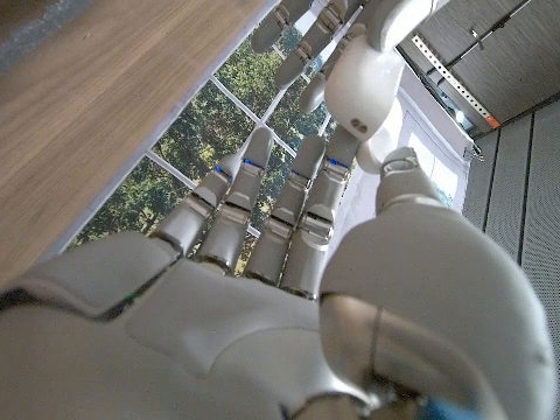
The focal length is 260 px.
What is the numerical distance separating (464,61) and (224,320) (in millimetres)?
2253

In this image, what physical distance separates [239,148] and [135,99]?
21.0cm

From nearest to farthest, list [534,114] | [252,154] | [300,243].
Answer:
1. [300,243]
2. [252,154]
3. [534,114]

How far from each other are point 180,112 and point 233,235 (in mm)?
442

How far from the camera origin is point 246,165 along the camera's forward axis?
0.15 m

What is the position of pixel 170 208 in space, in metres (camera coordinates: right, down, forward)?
(-0.188, -0.002, 0.444)

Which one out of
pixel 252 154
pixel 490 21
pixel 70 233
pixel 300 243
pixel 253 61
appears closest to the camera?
pixel 300 243

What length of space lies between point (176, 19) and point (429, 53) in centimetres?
196.8

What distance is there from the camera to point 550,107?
167.5cm

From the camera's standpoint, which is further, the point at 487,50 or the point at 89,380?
the point at 487,50

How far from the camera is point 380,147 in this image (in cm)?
14.6

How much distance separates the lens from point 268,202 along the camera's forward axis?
0.53 metres

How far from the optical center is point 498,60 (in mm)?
1653

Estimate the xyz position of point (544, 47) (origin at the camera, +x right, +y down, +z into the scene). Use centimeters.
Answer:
(151.3, -85.9, 153.5)

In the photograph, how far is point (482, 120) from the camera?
6.373 feet

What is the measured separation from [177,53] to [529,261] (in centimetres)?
177.1

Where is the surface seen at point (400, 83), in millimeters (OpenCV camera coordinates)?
(400, -387, 880)

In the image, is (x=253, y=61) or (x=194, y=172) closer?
(x=194, y=172)

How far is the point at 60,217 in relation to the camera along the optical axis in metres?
0.34

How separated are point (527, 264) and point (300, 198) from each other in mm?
1755

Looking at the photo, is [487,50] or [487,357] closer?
[487,357]

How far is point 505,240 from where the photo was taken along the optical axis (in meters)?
1.48

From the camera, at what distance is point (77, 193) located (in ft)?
1.14
